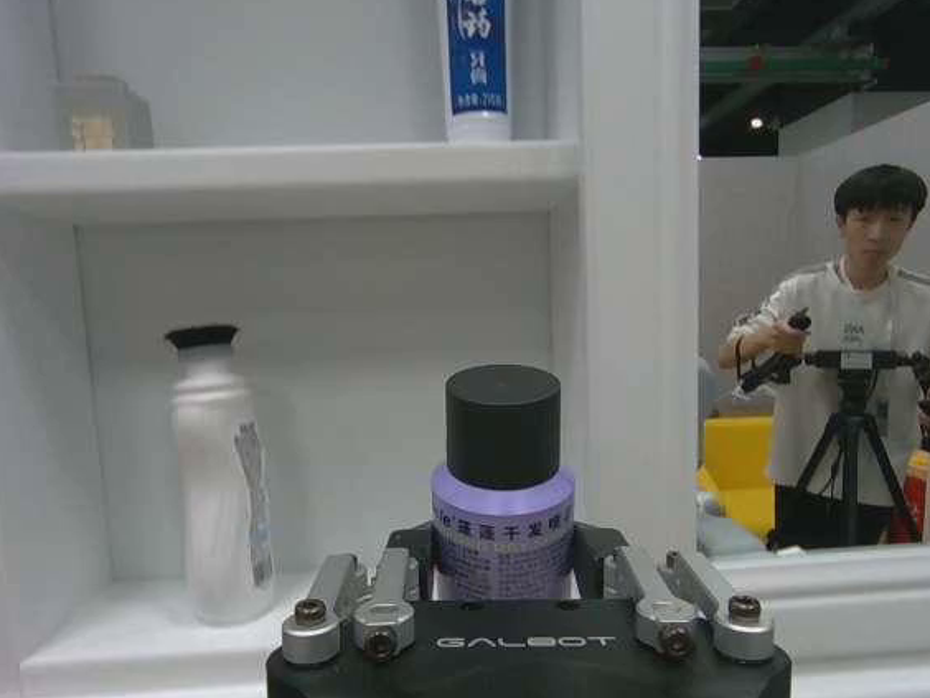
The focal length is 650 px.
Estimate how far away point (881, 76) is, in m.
4.100
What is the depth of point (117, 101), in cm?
30.3
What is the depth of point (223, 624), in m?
0.317
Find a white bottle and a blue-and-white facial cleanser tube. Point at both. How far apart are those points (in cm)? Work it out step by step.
White bottle: pixel (220, 476), depth ≈ 31.5 cm
Blue-and-white facial cleanser tube: pixel (477, 55), depth ≈ 31.7 cm
Offset in the image plane ≈ 24.1 cm
Depth offset = 31.7 − 31.5 = 0.2 cm
Distance = √(offset in the image plane² + depth offset²) = √(24.1² + 0.2²) = 24.1 cm
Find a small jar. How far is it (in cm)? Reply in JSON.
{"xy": [99, 114], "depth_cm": 30.1}
